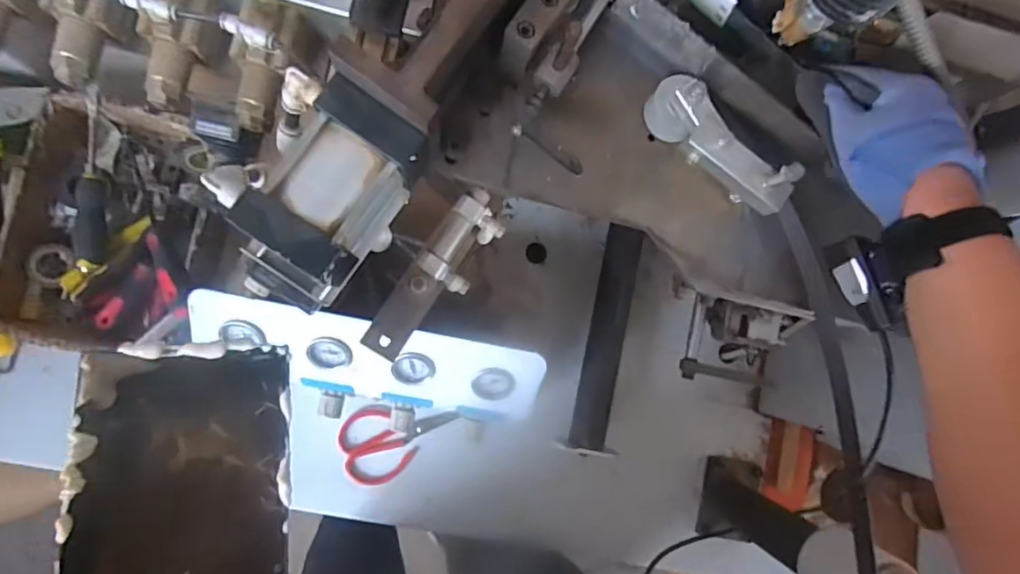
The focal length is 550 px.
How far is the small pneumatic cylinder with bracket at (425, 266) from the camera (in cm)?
47.7
